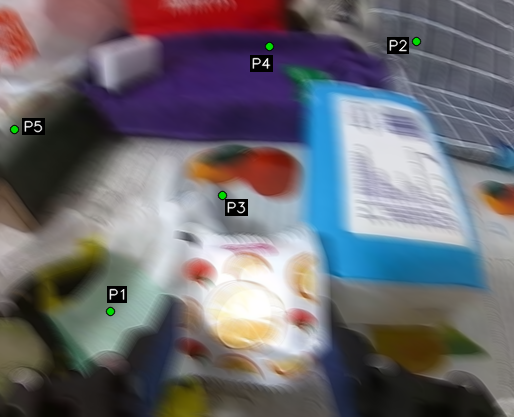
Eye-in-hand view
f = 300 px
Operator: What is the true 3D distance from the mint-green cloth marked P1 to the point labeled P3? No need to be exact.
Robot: 12 cm.
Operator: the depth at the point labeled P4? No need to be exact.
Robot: 36 cm.
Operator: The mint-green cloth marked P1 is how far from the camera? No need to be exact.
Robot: 12 cm.
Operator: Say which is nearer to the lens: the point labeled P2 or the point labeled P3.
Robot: The point labeled P3.
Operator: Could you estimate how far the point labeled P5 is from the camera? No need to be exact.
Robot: 19 cm.
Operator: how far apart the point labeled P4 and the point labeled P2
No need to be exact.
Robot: 19 cm.
